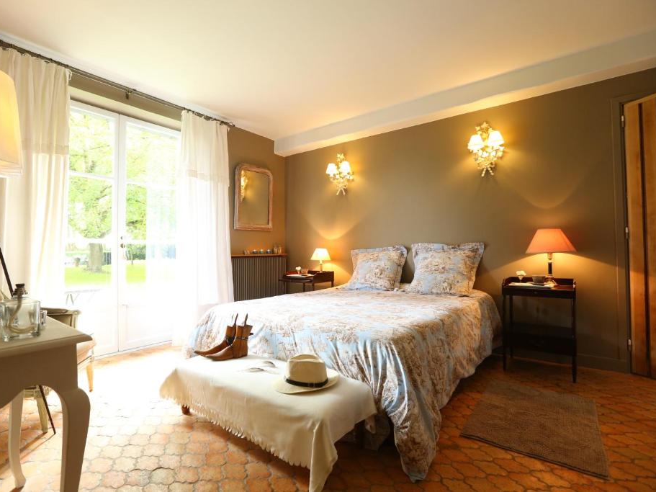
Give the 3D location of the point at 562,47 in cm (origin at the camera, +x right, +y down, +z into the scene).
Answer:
(193, -164, 296)

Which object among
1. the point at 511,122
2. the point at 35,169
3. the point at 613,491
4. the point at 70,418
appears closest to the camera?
the point at 70,418

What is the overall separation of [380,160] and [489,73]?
4.83 ft

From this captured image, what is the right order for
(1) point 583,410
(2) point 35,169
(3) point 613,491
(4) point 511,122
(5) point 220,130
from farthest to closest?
(5) point 220,130, (4) point 511,122, (2) point 35,169, (1) point 583,410, (3) point 613,491

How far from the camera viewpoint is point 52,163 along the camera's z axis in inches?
112

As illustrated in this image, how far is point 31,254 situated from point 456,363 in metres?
3.31

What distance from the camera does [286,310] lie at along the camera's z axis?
98.5 inches

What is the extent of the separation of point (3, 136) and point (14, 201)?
172 centimetres

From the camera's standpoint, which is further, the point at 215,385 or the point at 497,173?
the point at 497,173

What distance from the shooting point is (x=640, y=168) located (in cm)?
293

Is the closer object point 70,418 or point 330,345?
point 70,418

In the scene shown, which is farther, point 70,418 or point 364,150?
point 364,150

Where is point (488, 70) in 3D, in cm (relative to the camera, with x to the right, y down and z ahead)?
(149, -163, 332)

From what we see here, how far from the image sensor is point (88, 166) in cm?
334

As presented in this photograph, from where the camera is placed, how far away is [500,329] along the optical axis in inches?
134

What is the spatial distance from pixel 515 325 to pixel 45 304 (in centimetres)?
408

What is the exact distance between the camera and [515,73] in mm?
3333

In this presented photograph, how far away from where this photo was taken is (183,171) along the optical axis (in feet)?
12.6

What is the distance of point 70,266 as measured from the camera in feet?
10.5

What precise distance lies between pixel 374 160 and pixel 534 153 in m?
1.74

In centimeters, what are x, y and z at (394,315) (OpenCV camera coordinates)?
(43, 46, 232)

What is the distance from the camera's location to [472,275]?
3.49m

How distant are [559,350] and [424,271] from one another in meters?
1.26
